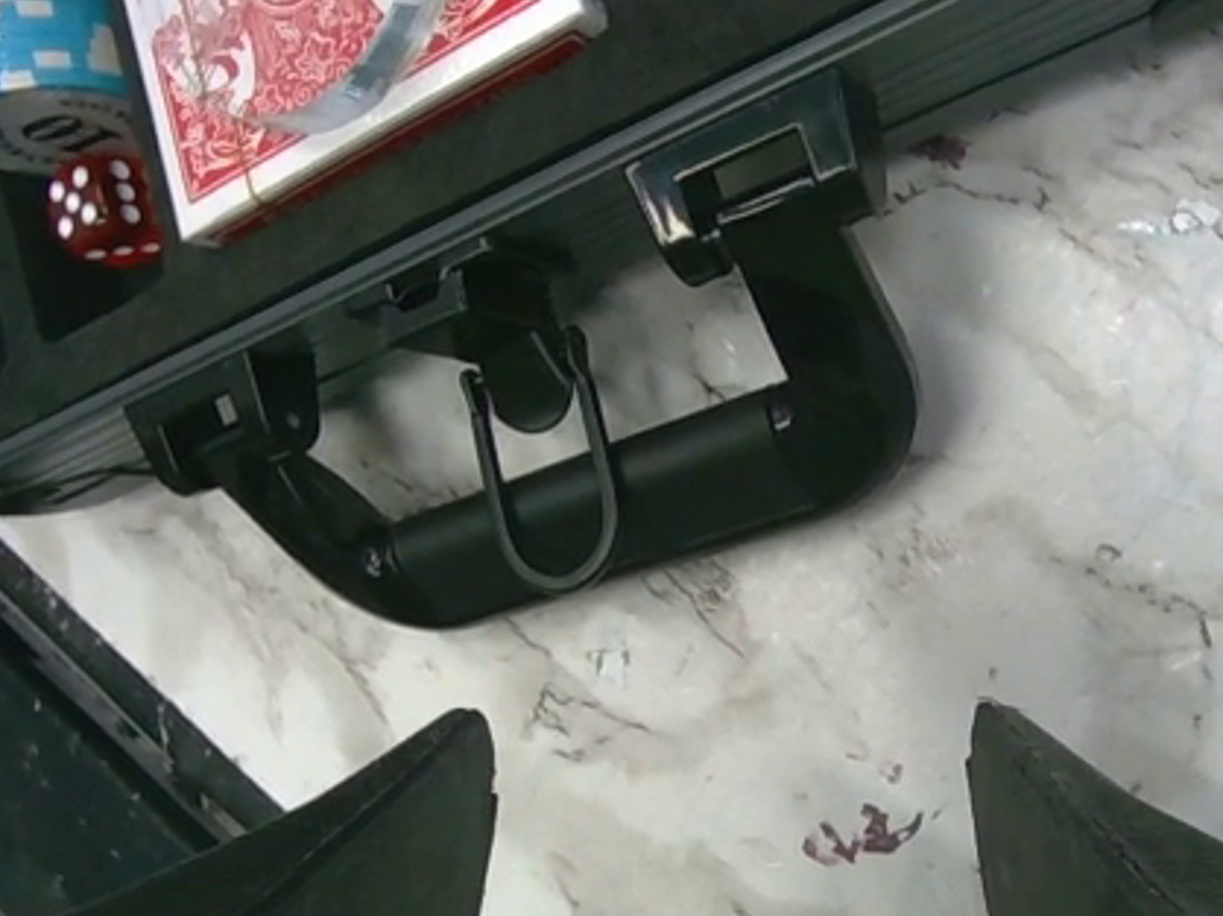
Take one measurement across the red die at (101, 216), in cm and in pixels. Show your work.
Real size ≈ 2.1 cm
Edges: (87, 159), (114, 267)
Size in pixels = sqrt((114 - 87)^2 + (267 - 159)^2) = 111 px
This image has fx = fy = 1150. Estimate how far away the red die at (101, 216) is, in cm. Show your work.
Depth = focal length * real size / size in pixels = 1150 * 2.1 / 111 = 21.8 cm
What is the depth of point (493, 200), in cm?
18.4
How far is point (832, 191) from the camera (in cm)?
16.7
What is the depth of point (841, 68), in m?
0.162
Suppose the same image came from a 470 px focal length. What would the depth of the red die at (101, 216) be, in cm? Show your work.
Depth = focal length * real size / size in pixels = 470 * 2.1 / 111 = 8.9 cm
